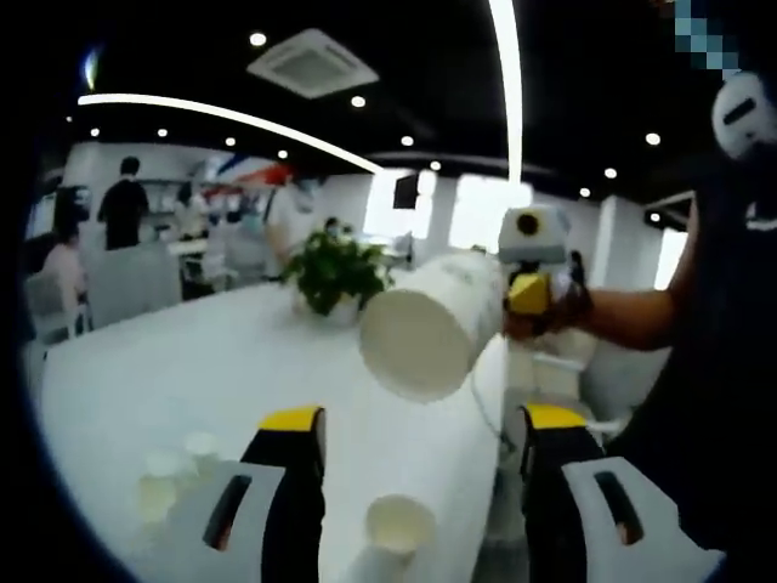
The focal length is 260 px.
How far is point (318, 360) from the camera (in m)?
0.63
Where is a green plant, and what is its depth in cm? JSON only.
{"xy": [335, 267], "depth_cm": 72.2}
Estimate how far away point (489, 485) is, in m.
0.32
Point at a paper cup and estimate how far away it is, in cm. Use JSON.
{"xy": [427, 328], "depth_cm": 9.3}
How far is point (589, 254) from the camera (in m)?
4.22
